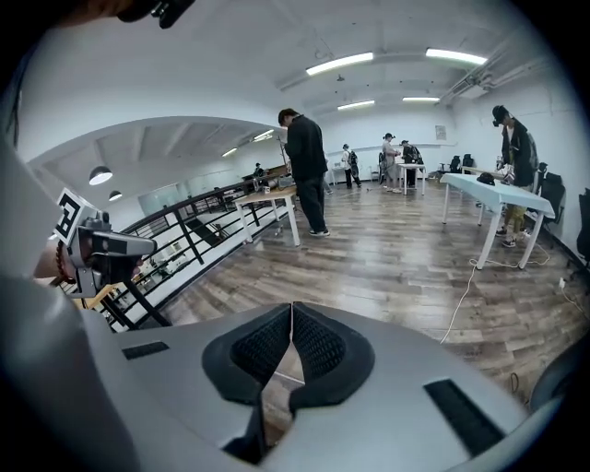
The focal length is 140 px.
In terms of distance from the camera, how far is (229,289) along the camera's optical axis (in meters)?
1.346

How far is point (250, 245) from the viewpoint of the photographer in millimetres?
2184

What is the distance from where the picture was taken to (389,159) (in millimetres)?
3066

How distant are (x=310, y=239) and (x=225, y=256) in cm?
130.7

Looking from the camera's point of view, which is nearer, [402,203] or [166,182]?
[402,203]

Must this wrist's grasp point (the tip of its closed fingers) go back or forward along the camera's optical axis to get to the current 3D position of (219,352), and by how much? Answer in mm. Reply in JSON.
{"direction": "back", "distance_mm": 62}

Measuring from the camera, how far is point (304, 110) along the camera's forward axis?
4.199 meters

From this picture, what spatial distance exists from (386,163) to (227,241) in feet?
14.243

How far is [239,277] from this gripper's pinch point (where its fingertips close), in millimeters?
1599

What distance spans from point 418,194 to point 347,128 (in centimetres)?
401.8

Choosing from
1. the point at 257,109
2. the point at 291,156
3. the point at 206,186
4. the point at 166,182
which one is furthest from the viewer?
the point at 206,186

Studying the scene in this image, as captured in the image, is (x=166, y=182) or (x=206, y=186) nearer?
(x=166, y=182)

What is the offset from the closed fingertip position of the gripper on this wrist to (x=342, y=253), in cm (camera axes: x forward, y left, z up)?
(142.9, -57.6, -19.1)

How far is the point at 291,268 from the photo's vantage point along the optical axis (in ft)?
4.860

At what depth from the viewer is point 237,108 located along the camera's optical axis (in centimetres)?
196.3

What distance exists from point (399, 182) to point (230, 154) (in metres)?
7.060

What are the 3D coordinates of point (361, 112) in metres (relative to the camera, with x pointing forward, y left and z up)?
(4.193, -2.743, 4.741)

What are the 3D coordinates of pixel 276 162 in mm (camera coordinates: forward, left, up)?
(5668, 732, 3014)

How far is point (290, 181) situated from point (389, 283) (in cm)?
178.6

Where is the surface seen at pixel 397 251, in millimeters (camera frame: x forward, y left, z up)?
(1319, -1159, -214)

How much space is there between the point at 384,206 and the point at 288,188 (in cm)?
212.8

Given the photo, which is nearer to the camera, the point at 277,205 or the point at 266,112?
the point at 266,112

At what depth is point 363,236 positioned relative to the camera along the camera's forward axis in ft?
5.735

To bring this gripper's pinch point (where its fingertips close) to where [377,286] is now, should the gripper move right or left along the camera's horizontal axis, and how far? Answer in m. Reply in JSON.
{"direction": "right", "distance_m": 0.714}

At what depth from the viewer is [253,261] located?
1.752 meters

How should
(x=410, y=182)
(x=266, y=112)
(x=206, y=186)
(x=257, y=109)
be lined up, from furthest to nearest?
1. (x=206, y=186)
2. (x=410, y=182)
3. (x=266, y=112)
4. (x=257, y=109)

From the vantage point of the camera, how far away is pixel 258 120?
245.8 cm
